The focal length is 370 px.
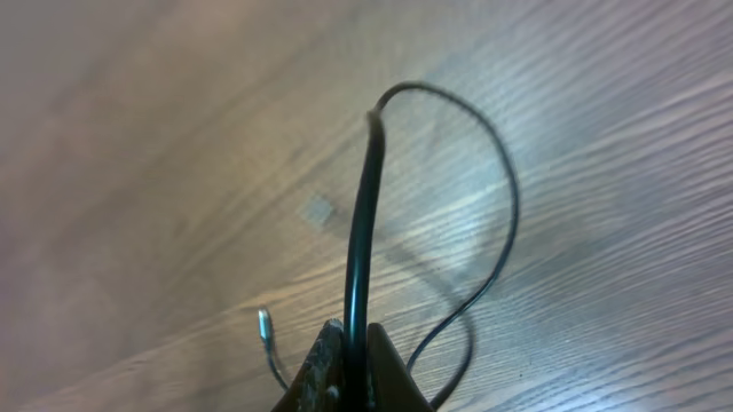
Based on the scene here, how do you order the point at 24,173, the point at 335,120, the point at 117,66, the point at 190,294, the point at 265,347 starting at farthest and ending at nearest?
the point at 24,173 → the point at 117,66 → the point at 190,294 → the point at 265,347 → the point at 335,120

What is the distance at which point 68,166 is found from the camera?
532 millimetres

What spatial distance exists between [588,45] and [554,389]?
28.4 centimetres

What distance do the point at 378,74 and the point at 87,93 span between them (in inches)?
16.93

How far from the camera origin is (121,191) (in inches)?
19.35

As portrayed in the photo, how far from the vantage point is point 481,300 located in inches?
12.93

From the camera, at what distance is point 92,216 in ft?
1.687

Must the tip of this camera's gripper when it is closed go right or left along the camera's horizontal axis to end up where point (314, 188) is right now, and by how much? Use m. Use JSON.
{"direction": "left", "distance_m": 0.050}

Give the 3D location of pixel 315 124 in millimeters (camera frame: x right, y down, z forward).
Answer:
(-49, -83, 385)

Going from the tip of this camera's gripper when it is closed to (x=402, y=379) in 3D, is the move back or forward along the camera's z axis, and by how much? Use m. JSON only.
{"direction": "back", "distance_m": 0.031}

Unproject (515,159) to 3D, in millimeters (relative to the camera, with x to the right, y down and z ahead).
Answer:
(130, -38, 316)

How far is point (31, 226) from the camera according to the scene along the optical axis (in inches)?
22.30

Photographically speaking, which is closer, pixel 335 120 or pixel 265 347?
pixel 335 120

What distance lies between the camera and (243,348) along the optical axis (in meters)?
0.423

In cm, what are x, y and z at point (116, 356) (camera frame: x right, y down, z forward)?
(-33.6, 20.7, 50.1)

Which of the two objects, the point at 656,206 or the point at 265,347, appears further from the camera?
the point at 265,347

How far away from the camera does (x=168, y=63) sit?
45.8 centimetres

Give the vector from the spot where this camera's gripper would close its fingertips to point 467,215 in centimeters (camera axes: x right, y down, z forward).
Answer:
(9.3, -2.5, 23.7)

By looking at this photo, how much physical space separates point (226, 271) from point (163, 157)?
0.553ft

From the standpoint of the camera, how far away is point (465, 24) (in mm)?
329

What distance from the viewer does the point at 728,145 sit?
0.265 m

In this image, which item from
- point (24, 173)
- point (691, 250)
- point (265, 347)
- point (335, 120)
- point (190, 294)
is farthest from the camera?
point (24, 173)

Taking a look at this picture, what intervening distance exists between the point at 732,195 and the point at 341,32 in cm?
34.9

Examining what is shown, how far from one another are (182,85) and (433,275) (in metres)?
0.370

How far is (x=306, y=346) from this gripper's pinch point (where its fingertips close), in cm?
32.6

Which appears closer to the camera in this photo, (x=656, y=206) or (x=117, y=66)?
(x=656, y=206)

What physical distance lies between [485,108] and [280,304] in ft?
0.944
